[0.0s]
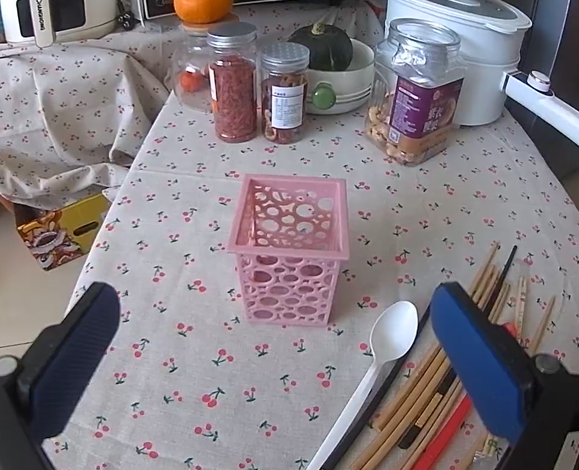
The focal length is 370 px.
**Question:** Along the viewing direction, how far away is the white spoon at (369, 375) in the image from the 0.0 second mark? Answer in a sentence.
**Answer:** The white spoon at (369, 375) in the image from the 0.0 second mark sits about 27.2cm away.

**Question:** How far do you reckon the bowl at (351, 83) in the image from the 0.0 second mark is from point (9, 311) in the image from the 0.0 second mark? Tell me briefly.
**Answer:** Close to 77.8cm.

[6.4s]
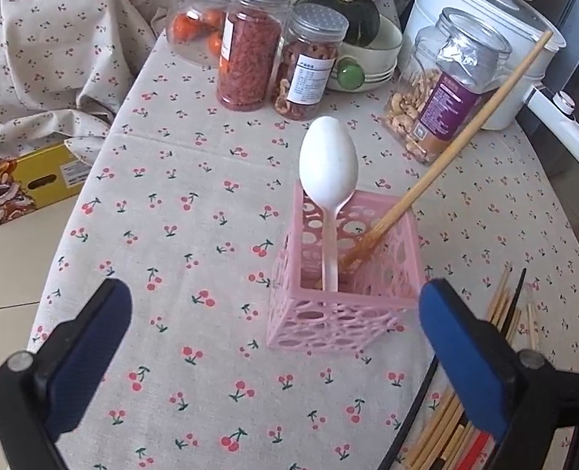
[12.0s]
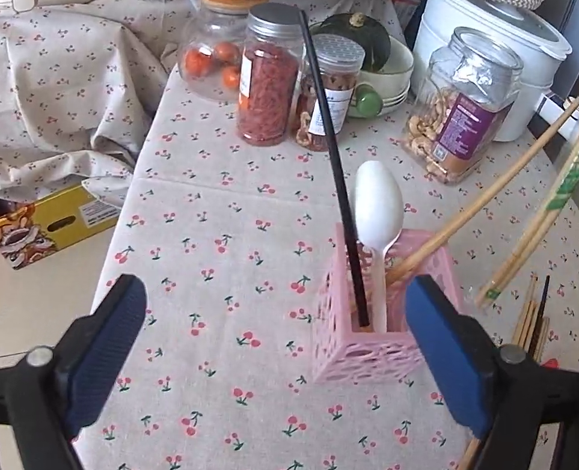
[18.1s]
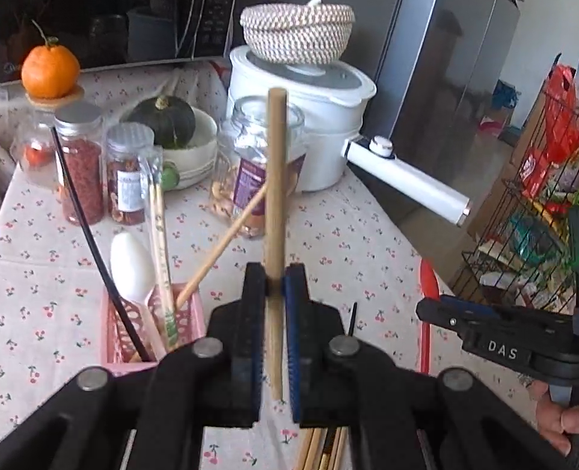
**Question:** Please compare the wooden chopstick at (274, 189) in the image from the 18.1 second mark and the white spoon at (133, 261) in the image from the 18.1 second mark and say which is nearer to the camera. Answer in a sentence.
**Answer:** The wooden chopstick is the nearer one.

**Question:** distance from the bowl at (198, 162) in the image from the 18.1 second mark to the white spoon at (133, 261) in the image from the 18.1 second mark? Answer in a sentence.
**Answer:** The distance is about 26.5cm.

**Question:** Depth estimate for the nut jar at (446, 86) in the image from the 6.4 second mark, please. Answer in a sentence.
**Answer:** That's 32.8cm.

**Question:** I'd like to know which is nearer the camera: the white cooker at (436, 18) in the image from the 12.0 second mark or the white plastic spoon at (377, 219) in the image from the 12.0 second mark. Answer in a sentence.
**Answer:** The white plastic spoon is the nearer one.

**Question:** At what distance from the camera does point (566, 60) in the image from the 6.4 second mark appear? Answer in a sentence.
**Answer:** Its depth is about 45.4cm.

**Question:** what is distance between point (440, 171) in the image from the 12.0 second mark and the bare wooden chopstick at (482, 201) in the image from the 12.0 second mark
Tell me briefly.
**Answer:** About 21.2cm.

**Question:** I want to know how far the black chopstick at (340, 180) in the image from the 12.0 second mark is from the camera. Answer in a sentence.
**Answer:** It's about 20.4cm away.

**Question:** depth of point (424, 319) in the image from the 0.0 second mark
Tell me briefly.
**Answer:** 30.3cm.

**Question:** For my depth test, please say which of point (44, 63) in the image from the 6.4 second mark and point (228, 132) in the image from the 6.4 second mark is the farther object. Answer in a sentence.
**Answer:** It's point (44, 63) in the image from the 6.4 second mark.

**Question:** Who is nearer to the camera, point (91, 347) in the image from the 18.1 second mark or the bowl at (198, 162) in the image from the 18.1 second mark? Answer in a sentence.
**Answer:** Point (91, 347) in the image from the 18.1 second mark is closer.

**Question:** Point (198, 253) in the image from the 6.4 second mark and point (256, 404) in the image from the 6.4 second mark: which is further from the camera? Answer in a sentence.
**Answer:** I think point (198, 253) in the image from the 6.4 second mark.

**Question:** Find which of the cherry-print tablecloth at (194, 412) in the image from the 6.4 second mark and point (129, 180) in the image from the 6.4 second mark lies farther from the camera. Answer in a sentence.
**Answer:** Point (129, 180) in the image from the 6.4 second mark sits farther back.

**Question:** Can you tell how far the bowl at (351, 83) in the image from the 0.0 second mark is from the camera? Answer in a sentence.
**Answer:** I'd estimate 45.9cm.

